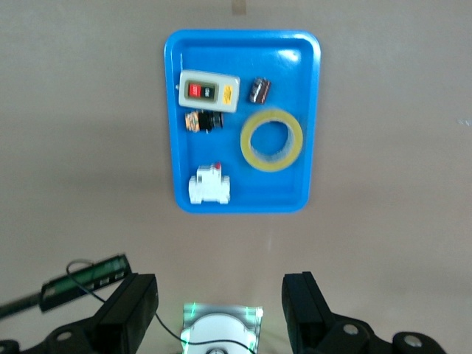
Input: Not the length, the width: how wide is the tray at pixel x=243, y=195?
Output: About 266 millimeters across.
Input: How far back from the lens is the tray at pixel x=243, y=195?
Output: Looks like 587 millimeters.
